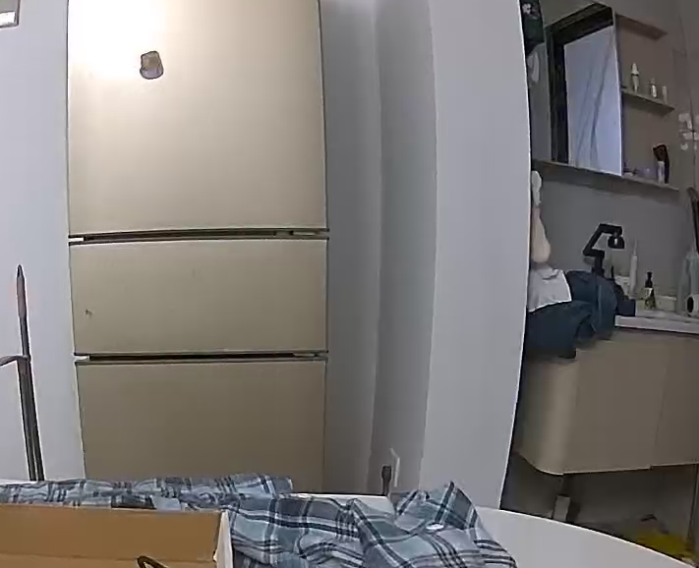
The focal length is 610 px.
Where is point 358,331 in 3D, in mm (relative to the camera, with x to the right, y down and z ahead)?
(26, 141, 1807)

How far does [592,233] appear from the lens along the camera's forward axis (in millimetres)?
1891

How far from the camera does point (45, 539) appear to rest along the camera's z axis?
357 millimetres

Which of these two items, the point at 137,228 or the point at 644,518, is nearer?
the point at 137,228

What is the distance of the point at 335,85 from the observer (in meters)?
1.742

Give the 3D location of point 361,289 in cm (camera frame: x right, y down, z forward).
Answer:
(3.5, 1.5, 179.7)

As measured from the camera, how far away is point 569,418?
1.439 meters

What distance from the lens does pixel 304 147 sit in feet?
3.929

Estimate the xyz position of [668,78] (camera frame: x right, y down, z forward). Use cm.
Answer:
(119.4, -79.5, 191.7)

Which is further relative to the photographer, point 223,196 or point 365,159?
point 365,159

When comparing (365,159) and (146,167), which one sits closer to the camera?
(146,167)

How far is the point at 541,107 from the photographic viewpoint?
1.888m

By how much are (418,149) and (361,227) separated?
1.279 ft

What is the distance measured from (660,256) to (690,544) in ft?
3.352

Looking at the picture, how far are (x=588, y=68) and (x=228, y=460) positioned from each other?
178.6 cm

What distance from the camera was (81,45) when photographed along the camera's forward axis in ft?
3.571

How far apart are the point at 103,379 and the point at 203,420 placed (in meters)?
0.223

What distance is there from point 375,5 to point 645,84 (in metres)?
0.972

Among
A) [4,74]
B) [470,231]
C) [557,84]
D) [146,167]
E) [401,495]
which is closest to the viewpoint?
[401,495]

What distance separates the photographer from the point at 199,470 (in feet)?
3.936

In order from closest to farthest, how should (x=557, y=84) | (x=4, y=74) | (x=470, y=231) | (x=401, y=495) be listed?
(x=401, y=495) → (x=470, y=231) → (x=4, y=74) → (x=557, y=84)

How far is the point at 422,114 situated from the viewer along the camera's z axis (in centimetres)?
141.9

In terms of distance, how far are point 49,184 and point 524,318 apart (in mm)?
1312
